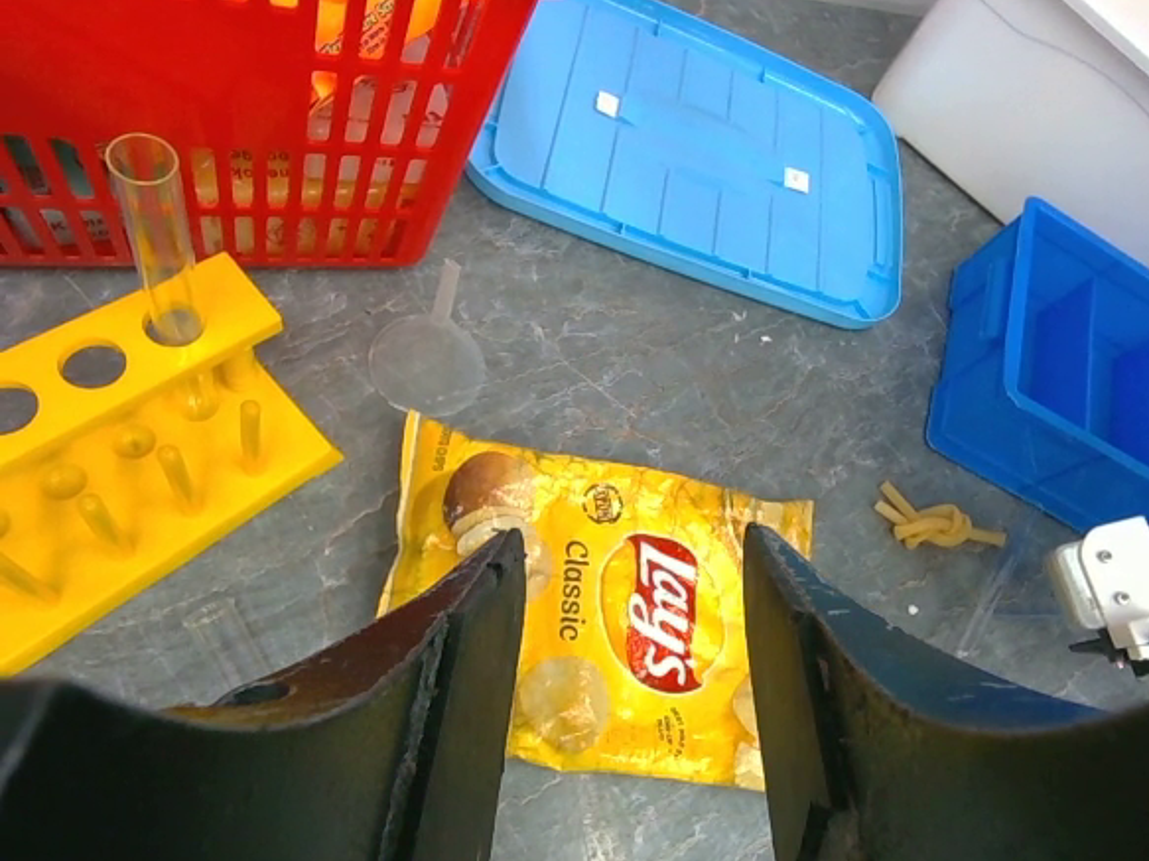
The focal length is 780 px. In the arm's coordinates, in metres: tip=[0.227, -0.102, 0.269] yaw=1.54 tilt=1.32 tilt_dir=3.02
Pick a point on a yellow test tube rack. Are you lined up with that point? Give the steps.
Yellow test tube rack: at (133, 471)
Going straight down, the gripper lands at: (449, 707)
Error right in the picture ≈ -0.154 m
Error up in the picture ≈ 0.094 m
Picture right, in the arm's axes = (cos(yaw), sin(yaw)) = (cos(1.54), sin(1.54)) = (0.031, 1.000)
Picture up, in the arm's axes = (-sin(yaw), cos(yaw)) = (-1.000, 0.031)
Move = error right × picture right + error up × picture up = -0.154 × (0.031, 1.000) + 0.094 × (-1.000, 0.031) = (-0.099, -0.151) m
Target = tip + move = (0.227, -0.102) + (-0.099, -0.151) = (0.128, -0.253) m
Distance to move = √((-0.099)² + (-0.151)²) = 0.181 m
Lined up (within 0.02 m)? 0.181 ≥ 0.02, so no
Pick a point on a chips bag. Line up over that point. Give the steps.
Chips bag: at (633, 672)
Going straight down, the gripper lands at: (449, 707)
Error right in the picture ≈ 0.087 m
Error up in the picture ≈ 0.019 m
Picture right, in the arm's axes = (cos(yaw), sin(yaw)) = (cos(1.54), sin(1.54)) = (0.031, 1.000)
Picture up, in the arm's axes = (-sin(yaw), cos(yaw)) = (-1.000, 0.031)
Move = error right × picture right + error up × picture up = 0.087 × (0.031, 1.000) + 0.019 × (-1.000, 0.031) = (-0.016, 0.088) m
Target = tip + move = (0.227, -0.102) + (-0.016, 0.088) = (0.211, -0.014) m
Distance to move = √((-0.016)² + 0.088²) = 0.089 m
Lined up already (within 0.02 m)? 0.089 ≥ 0.02, so no
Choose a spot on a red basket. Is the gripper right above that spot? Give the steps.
Red basket: at (211, 71)
Going straight down, the gripper lands at: (449, 707)
Error right in the picture ≈ -0.128 m
Error up in the picture ≈ 0.199 m
Picture right, in the arm's axes = (cos(yaw), sin(yaw)) = (cos(1.54), sin(1.54)) = (0.031, 1.000)
Picture up, in the arm's axes = (-sin(yaw), cos(yaw)) = (-1.000, 0.031)
Move = error right × picture right + error up × picture up = -0.128 × (0.031, 1.000) + 0.199 × (-1.000, 0.031) = (-0.203, -0.122) m
Target = tip + move = (0.227, -0.102) + (-0.203, -0.122) = (0.024, -0.224) m
Distance to move = √((-0.203)² + (-0.122)²) = 0.237 m
Lined up (within 0.02 m)? 0.237 ≥ 0.02, so no
